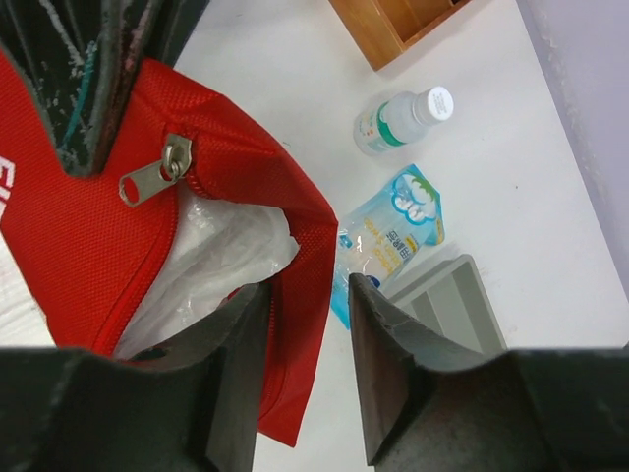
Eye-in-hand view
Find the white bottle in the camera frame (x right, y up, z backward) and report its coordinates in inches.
[3.0, 4.0, -13.0]
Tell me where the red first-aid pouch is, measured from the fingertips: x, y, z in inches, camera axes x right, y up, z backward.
[-2.5, 0.5, 1.5]
